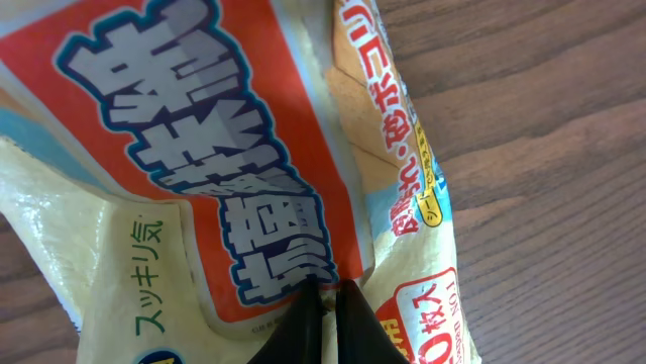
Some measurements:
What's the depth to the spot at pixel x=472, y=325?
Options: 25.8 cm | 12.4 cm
12.4 cm
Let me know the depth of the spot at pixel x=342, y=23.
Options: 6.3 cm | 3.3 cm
6.3 cm
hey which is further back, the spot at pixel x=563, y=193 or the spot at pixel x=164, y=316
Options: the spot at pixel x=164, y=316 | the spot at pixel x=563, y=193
the spot at pixel x=563, y=193
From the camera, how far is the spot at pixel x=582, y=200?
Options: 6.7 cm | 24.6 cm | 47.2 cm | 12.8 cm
12.8 cm
